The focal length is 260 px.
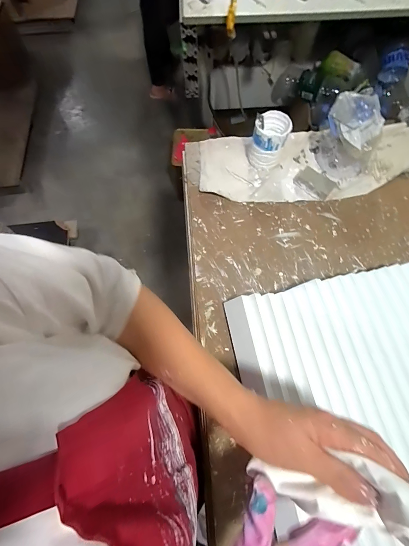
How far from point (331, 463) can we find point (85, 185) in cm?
190.7

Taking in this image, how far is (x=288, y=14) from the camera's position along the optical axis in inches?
30.71

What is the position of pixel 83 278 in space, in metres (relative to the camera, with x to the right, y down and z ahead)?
(-0.114, 0.005, 0.249)

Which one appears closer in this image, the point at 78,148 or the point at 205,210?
the point at 205,210

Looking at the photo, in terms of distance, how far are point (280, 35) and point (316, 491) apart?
4.871ft

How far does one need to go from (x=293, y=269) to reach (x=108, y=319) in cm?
33.4

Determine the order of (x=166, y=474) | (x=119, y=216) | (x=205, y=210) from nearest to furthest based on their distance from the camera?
(x=166, y=474), (x=205, y=210), (x=119, y=216)

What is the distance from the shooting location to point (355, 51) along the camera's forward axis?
1104mm

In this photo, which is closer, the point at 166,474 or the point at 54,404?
the point at 54,404

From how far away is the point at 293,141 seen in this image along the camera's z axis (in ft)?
1.86

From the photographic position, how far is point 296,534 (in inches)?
8.20

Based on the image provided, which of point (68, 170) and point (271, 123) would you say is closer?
point (271, 123)

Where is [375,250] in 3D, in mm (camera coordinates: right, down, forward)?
(314, -41, 484)

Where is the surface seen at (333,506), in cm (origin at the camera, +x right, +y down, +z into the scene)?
(9.8, 17.6, 19.9)

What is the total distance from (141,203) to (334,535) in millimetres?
1699

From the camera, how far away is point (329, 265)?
474mm

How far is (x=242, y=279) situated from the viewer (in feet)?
1.53

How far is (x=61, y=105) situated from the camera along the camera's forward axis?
1966 mm

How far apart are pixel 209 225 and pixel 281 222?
0.453 feet

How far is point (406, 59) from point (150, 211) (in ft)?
4.44

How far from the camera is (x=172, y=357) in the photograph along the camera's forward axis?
26.1cm

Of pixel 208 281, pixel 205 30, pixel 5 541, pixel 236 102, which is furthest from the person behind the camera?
pixel 236 102

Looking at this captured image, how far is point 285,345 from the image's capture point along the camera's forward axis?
1.305 feet
